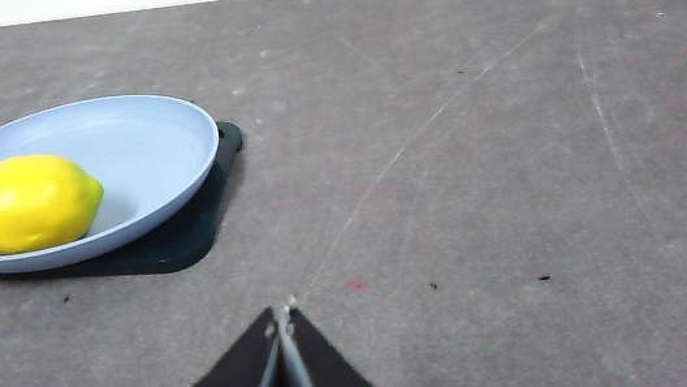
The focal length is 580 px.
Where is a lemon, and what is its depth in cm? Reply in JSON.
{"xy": [29, 203], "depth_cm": 31.5}
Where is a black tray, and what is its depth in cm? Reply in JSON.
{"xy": [180, 243], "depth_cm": 34.2}
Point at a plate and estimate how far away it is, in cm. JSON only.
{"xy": [147, 146], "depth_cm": 42.9}
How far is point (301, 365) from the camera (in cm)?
10.0
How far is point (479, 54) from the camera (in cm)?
51.0
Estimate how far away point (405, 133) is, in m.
0.42
